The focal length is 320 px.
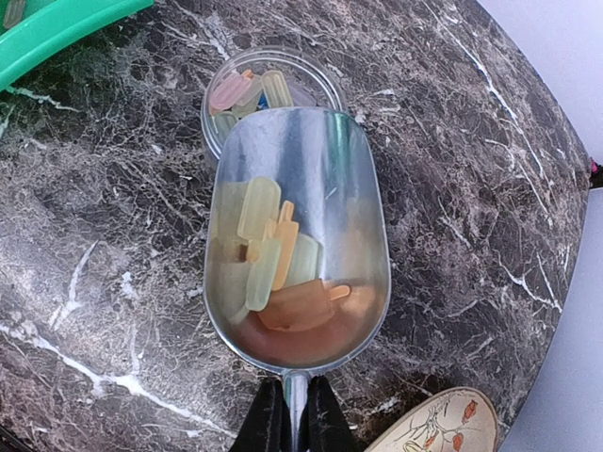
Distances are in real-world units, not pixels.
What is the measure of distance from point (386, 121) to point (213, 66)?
0.150 metres

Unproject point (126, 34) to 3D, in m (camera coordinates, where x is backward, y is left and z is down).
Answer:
(-0.201, 0.131, -0.152)

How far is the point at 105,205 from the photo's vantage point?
192 mm

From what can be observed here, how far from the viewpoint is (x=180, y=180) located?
0.683 ft

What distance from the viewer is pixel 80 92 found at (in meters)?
0.189

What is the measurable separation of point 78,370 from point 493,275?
14.81 inches

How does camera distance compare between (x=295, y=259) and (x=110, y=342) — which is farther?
(x=110, y=342)

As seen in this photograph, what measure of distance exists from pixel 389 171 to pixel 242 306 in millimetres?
197

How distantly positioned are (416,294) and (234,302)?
0.202 m

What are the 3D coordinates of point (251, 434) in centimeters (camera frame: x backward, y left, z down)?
(-6.3, 0.9, 4.7)

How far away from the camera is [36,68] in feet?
0.581

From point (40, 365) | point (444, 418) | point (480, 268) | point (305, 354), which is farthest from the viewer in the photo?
point (480, 268)

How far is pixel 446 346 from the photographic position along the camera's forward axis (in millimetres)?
263

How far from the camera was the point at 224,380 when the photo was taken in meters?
0.206

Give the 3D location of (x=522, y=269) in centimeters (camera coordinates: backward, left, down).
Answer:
(-30.3, -26.3, 4.9)

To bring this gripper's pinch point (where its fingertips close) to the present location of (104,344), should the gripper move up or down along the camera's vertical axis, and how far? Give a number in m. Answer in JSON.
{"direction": "down", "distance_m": 0.028}

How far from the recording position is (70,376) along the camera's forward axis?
0.567 ft

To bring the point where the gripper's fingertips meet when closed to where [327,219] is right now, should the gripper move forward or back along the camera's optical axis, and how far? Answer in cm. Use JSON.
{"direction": "forward", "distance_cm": 2.1}

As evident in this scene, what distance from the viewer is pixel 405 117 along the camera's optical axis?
0.875ft

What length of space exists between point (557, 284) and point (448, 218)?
0.238 meters

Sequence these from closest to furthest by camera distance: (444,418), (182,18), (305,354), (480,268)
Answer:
1. (305,354)
2. (182,18)
3. (444,418)
4. (480,268)

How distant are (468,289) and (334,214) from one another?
23.1cm

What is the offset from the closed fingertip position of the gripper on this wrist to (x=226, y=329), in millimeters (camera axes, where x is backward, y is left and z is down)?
(0, 20, -21)

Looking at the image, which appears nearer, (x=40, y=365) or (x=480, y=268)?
(x=40, y=365)

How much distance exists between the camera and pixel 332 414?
0.229 feet

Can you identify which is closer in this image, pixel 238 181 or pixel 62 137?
pixel 238 181

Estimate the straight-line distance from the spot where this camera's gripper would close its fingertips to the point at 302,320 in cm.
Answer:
2.3
